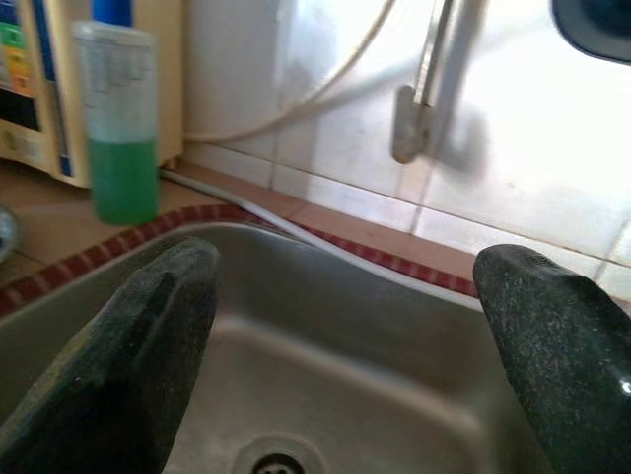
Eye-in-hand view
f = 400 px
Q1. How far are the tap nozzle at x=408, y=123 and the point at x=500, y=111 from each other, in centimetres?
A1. 10.3 centimetres

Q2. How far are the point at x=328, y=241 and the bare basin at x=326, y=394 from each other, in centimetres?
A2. 16.8 centimetres

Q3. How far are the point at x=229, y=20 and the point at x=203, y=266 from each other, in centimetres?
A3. 44.8 centimetres

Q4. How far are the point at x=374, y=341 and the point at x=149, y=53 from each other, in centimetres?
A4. 34.6 centimetres

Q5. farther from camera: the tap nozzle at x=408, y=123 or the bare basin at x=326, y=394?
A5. the bare basin

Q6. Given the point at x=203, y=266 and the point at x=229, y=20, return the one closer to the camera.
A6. the point at x=203, y=266

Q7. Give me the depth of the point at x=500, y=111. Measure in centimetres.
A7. 38.2 centimetres

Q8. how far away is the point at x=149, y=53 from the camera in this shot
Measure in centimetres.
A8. 32.5 centimetres

